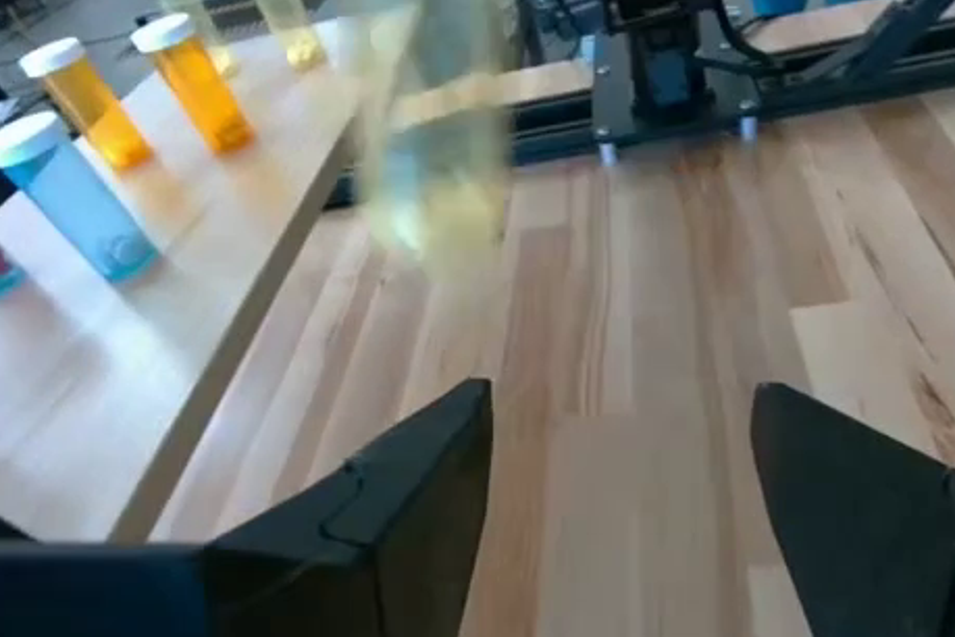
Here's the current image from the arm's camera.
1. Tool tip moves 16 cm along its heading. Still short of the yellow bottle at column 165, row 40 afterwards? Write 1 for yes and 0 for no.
1
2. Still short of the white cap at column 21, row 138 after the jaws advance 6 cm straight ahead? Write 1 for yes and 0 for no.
1
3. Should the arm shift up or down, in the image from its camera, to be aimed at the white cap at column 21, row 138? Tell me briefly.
Up in the wrist-cam view.
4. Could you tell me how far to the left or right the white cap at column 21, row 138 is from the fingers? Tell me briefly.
Probably 20.2 cm left.
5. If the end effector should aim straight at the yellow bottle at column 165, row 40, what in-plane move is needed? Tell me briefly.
19.4 cm left and 6.1 cm up.
